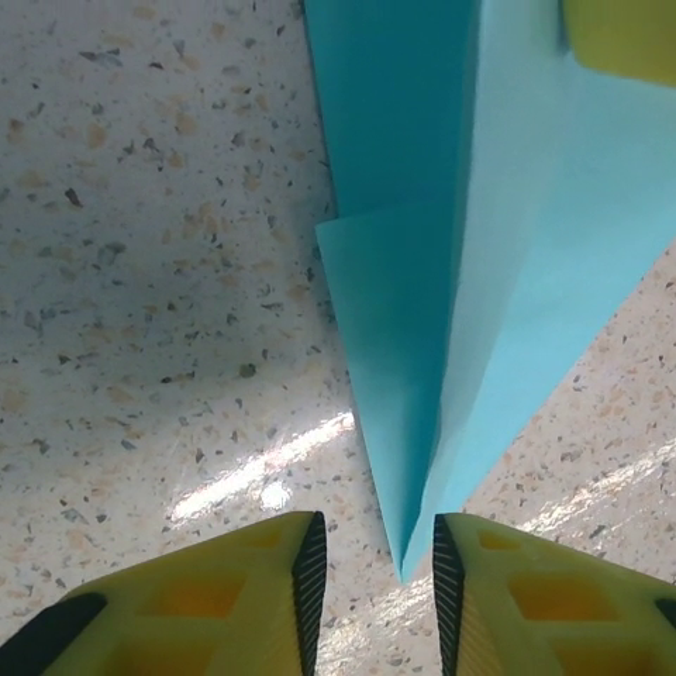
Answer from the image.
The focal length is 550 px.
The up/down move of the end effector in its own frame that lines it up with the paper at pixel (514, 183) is 4.8 centimeters up.
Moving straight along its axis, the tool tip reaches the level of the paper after 5.5 centimeters.
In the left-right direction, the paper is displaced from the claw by 2.9 centimeters to the right.
